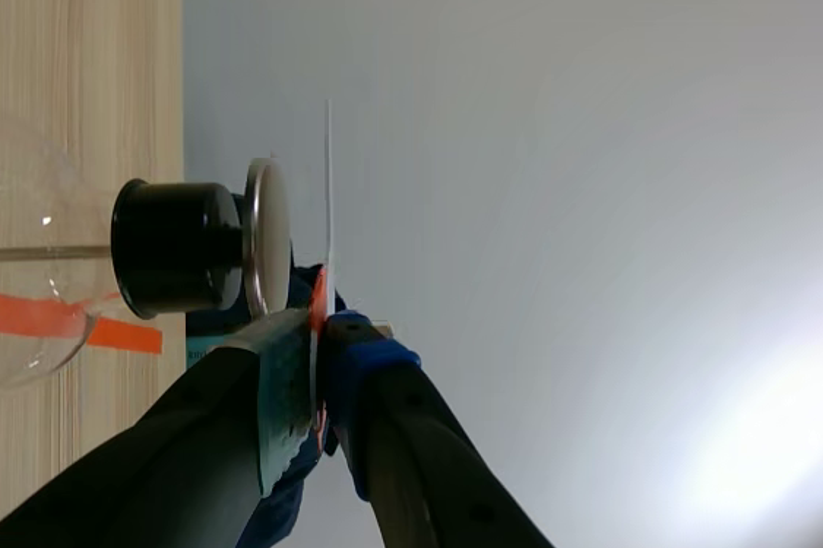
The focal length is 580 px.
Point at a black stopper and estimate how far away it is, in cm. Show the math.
Pixel: (177, 241)
Edges: (111, 249), (241, 249)
Span in the image = 241 - 111 = 130 px
Physical span: about 3.3 cm
Depth = focal length * physical span / span in the image = 580 * 3.3 / 130 = 14.7 cm
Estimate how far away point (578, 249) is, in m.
1.086
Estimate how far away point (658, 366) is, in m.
1.252
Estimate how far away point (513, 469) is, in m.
1.497
